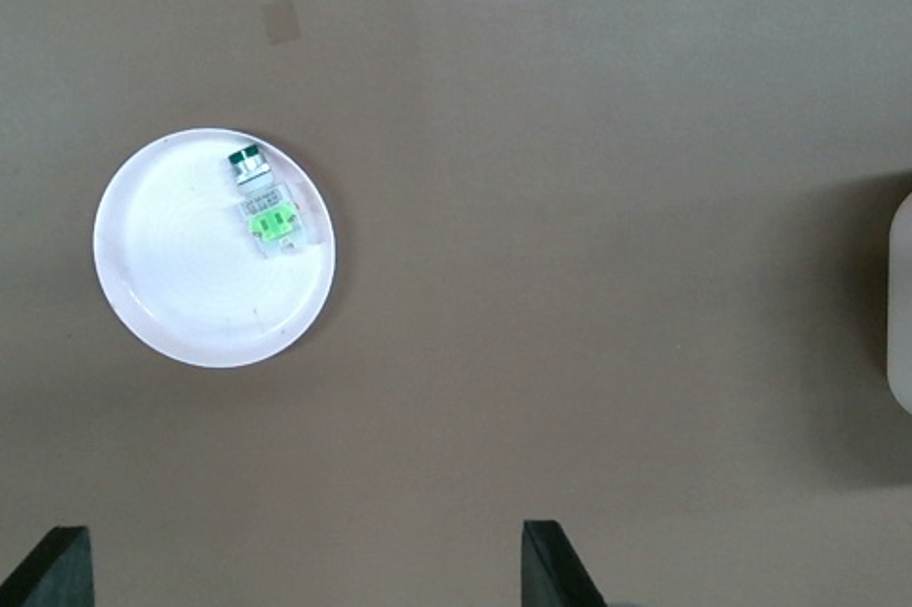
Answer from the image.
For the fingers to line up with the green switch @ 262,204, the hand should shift 6.0 cm to the left.
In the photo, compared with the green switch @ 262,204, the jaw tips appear lower.
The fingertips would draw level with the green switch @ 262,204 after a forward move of 38.0 cm.
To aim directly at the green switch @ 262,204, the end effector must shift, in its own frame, up.
